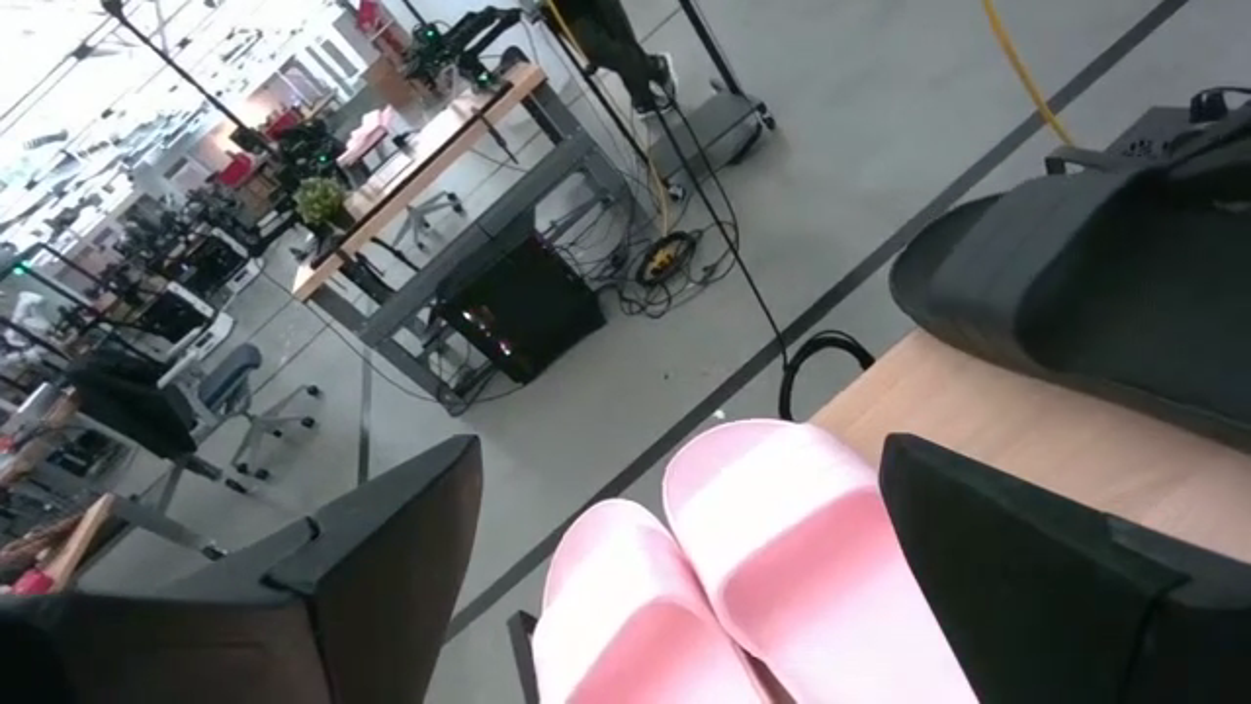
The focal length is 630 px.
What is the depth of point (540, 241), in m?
2.349
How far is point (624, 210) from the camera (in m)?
2.756
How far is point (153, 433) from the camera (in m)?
3.174
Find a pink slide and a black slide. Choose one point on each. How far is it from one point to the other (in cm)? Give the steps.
Pink slide: at (775, 509), depth ≈ 27.3 cm
Black slide: at (1076, 276), depth ≈ 28.4 cm
Offset across the image ≈ 17.3 cm
Depth offset = 28.4 - 27.3 = 1.1 cm
Straight-line distance = √(offset across the image² + depth offset²) = √(17.3² + 1.1²) = 17.3 cm
